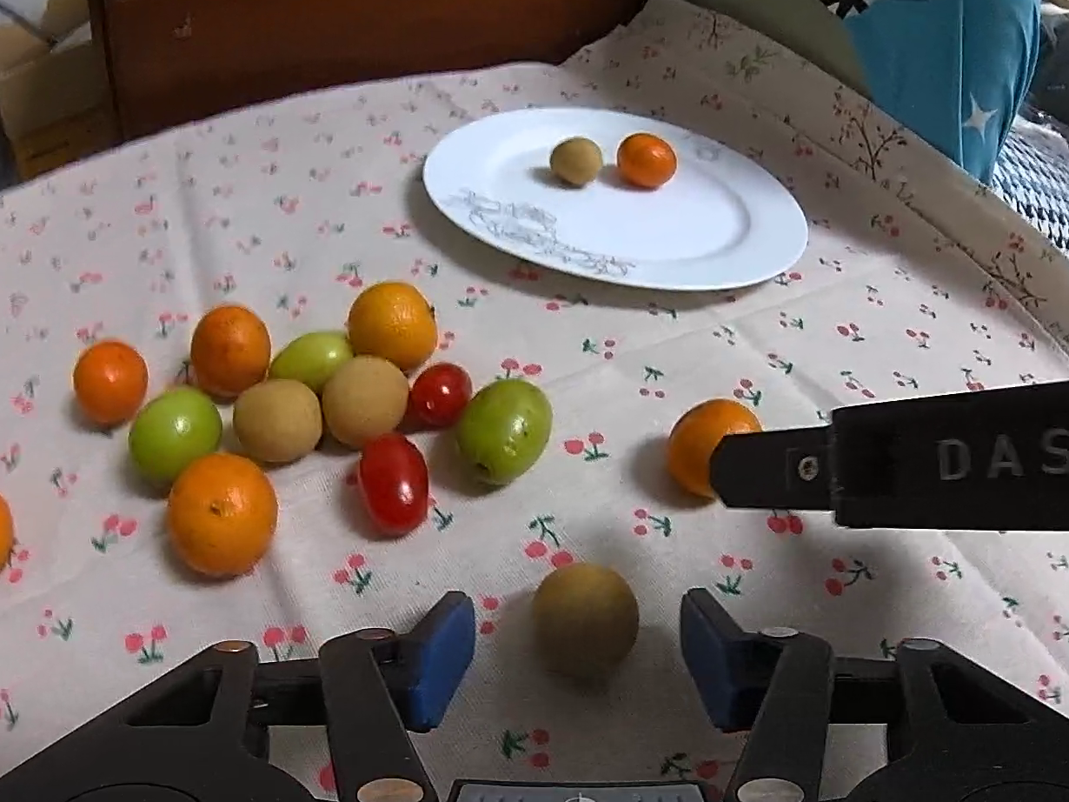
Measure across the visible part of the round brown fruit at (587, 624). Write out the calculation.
Physical size ≈ 2.5 cm
Endpoints: (534, 624), (639, 624)
Apparent size = 639 - 534 = 105 px
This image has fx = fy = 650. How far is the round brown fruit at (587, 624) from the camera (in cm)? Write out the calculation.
Depth = focal length × physical size / apparent size = 650 × 2.5 / 105 = 15.5 cm
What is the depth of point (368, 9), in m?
0.38
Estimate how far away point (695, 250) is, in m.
0.30
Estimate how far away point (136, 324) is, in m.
0.22
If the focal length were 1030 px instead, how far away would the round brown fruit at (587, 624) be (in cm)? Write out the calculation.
Depth = focal length × physical size / apparent size = 1030 × 2.5 / 105 = 24.5 cm
